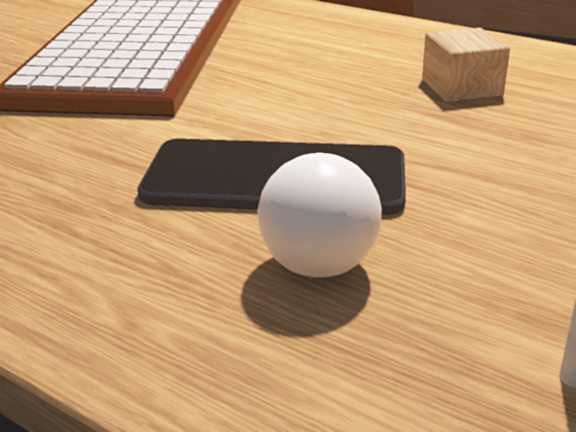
- point-to-point distance the block at pixel column 465, row 64–the ball at pixel column 319, row 215: 24.7cm
- foreground pick, the keyboard at pixel column 120, row 58 vs the phone at pixel column 251, row 167: the phone
- the ball at pixel column 319, row 215 observed depth: 33.2cm
- the surface at column 277, row 45 z distance from camera: 65.1cm
- distance camera to the surface at column 209, row 197: 42.0cm
- far object the surface at column 287, row 193 vs the block at pixel column 465, row 64: the block at pixel column 465, row 64
